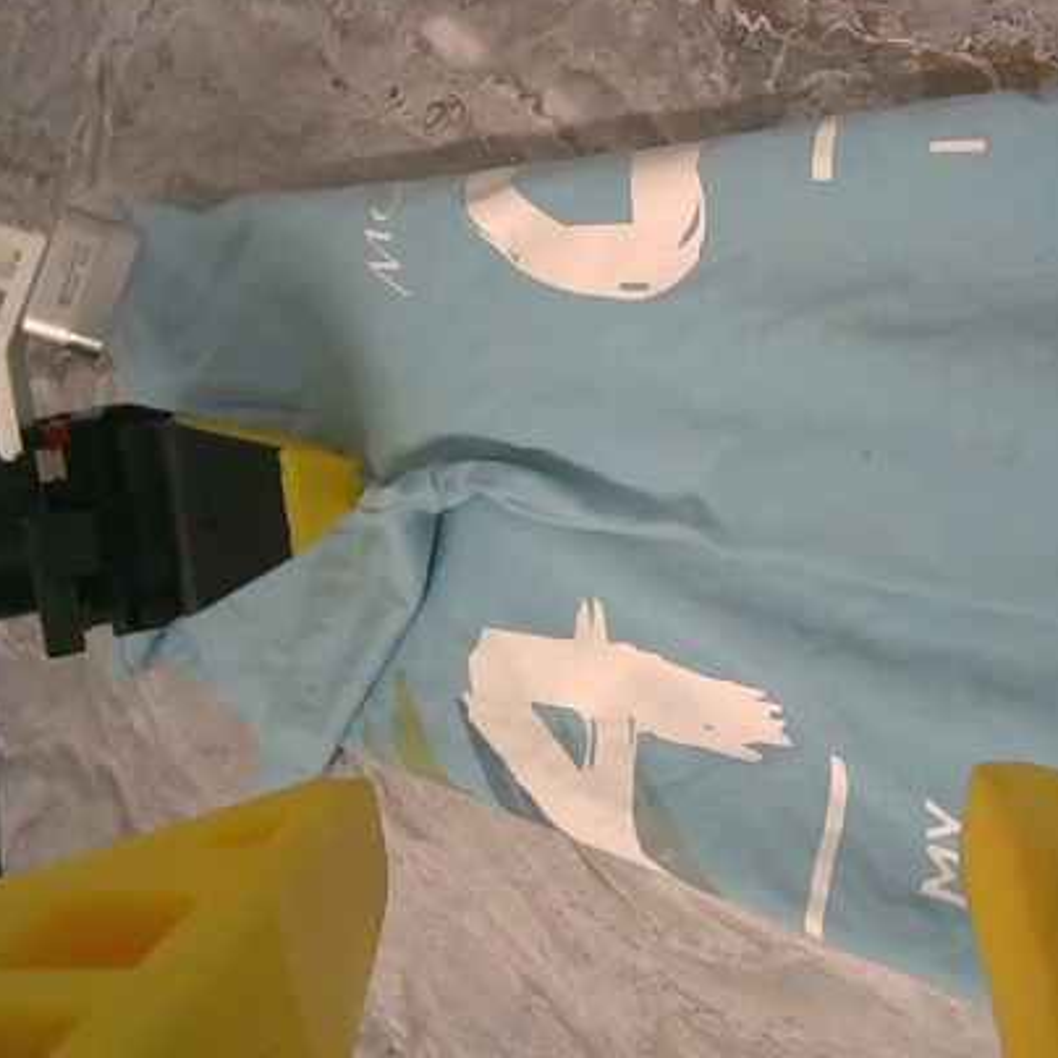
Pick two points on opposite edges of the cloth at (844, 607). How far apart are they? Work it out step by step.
Physical size ≈ 20.9 cm
Edges: (781, 128), (892, 961)
Apparent size = sqrt((892 - 781)^2 + (961 - 128)^2) = 840 px
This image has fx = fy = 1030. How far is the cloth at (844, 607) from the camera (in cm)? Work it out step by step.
Distance from the camera = focal length * physical size / apparent size = 1030 * 20.9 / 840 = 25.6 cm
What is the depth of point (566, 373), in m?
0.302
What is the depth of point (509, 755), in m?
0.339
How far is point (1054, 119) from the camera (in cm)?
22.1
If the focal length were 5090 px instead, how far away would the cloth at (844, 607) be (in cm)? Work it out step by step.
Distance from the camera = focal length * physical size / apparent size = 5090 * 20.9 / 840 = 126.6 cm
